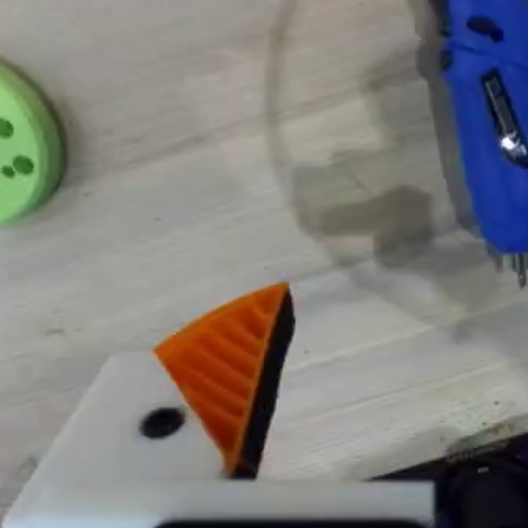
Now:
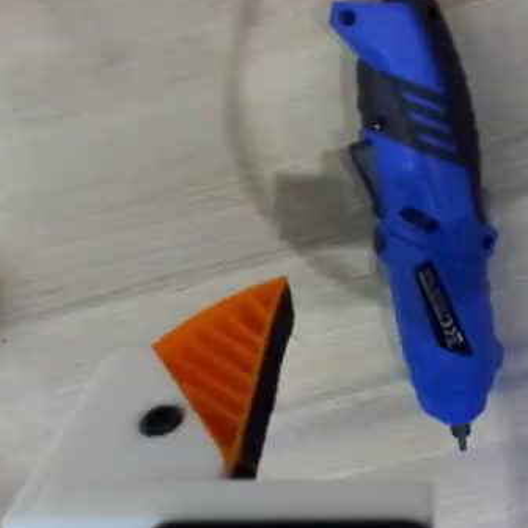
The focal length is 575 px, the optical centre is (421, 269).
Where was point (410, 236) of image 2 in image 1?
[477, 46]
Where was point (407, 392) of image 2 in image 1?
[467, 239]
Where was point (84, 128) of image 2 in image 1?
out of view
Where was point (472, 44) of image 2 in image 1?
out of view
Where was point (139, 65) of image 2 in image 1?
out of view
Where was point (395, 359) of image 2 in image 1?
[454, 202]
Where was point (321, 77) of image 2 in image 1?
out of view
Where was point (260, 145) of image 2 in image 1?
out of view
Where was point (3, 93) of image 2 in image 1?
out of view
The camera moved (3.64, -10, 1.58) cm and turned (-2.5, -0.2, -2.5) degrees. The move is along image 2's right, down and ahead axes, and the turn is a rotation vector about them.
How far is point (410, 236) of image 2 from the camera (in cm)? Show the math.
Match in image 1: (477, 46)
Lens distortion: small
Without the rotation = (477, 46) rotated by (2.5, 0.2, 2.5) degrees = (490, 19)
Parallax in y = 19 - 236 = -217 px
Pixels from centre = 19 - 269 = -250 px
Depth = (focal length · move down - pixels from centre · move ahead) / parallax = (575 · (-10) - (-250) · 1.58) / (-217) = (-5750 - (-395)) / (-217) = -5355 / (-217) = 24.7 cm
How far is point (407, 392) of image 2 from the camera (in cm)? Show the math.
Match in image 1: (467, 239)
Lens distortion: small
Without the rotation = (467, 239) rotated by (2.5, 0.2, 2.5) degrees = (471, 216)
Parallax in y = 216 - 392 = -176 px
Pixels from centre = 216 - 269 = -53 px
Depth = (focal length · move down - pixels from centre · move ahead) / parallax = (575 · (-10) - (-53) · 1.58) / (-176) = (-5750 - (-83.74)) / (-176) = -5666.26 / (-176) = 32.2 cm
